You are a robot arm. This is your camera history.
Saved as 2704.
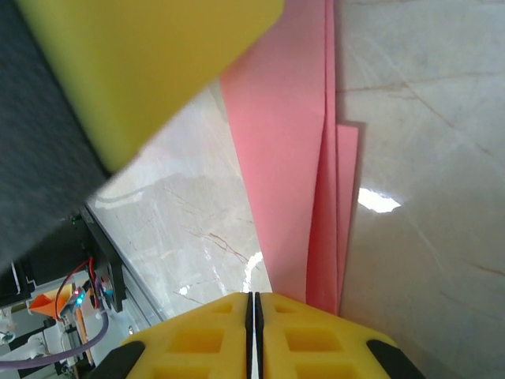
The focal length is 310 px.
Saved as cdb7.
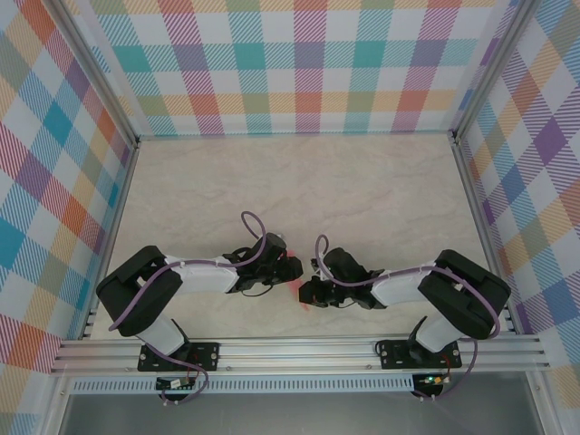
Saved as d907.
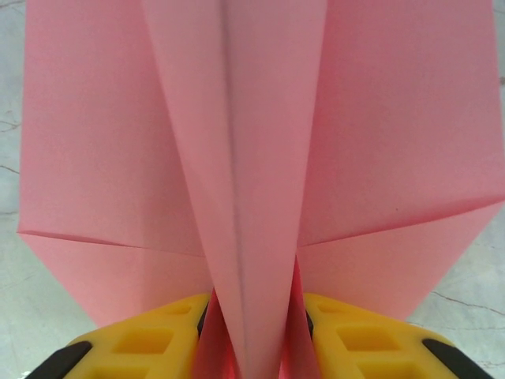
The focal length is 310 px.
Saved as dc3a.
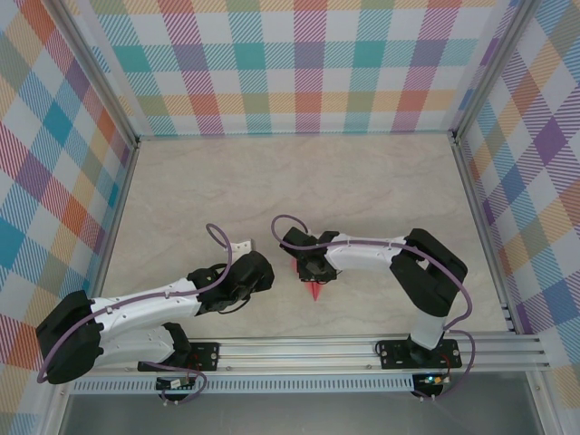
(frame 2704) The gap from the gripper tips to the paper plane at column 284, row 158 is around 4.5 centimeters.
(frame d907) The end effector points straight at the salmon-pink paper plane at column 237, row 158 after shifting 0.4 centimeters left and 5.0 centimeters up.
